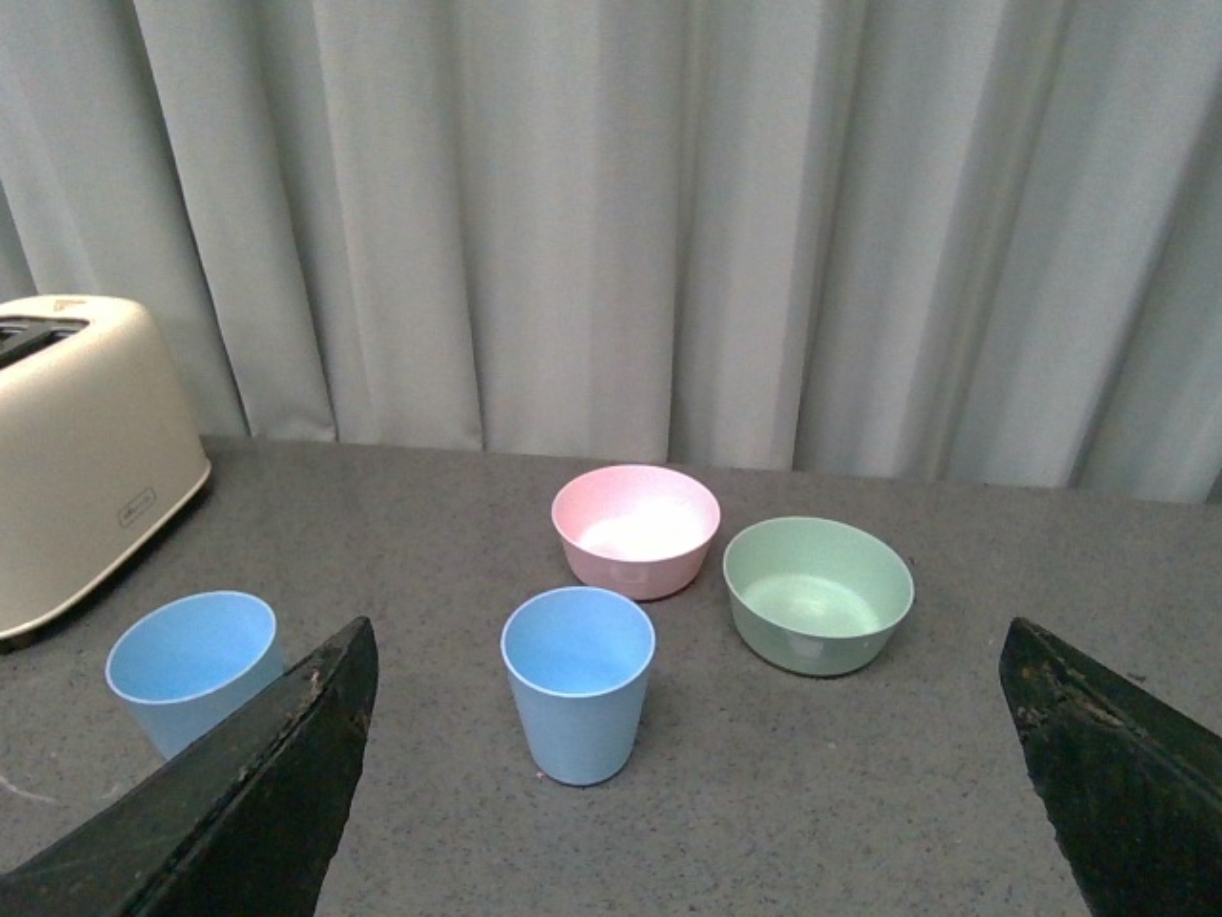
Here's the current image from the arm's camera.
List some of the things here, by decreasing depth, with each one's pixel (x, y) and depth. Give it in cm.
- pink bowl: [640, 532], 58.8 cm
- gray curtain: [934, 239], 57.7 cm
- green bowl: [814, 597], 52.9 cm
- cream toaster: [100, 444], 51.7 cm
- blue plastic cup: [577, 660], 43.2 cm
- blue plastic cup: [186, 665], 39.2 cm

